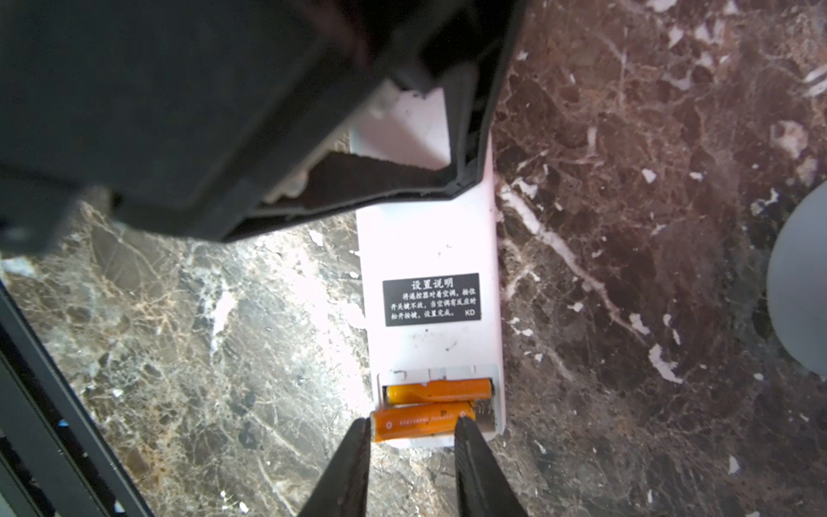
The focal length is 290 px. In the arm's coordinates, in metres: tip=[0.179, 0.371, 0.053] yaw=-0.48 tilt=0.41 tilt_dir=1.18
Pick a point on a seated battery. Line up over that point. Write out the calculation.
Seated battery: at (469, 388)
Going straight down, the gripper lands at: (408, 407)
Offset right in the picture ≈ 0.024 m
Offset up in the picture ≈ 0.006 m
Picture right, in the arm's axes = (cos(yaw), sin(yaw)) = (cos(-0.48), sin(-0.48)) = (0.887, -0.462)
Picture up, in the arm's axes = (-sin(yaw), cos(yaw)) = (0.462, 0.887)
Move = offset right × picture right + offset up × picture up = 0.024 × (0.887, -0.462) + 0.006 × (0.462, 0.887) = (0.024, -0.006) m
New position = tip + move = (0.179, 0.371) + (0.024, -0.006) = (0.203, 0.365) m
Distance to move = √(0.024² + (-0.006)²) = 0.025 m
Already lined up (within 0.02 m)? 0.025 ≥ 0.02, so no
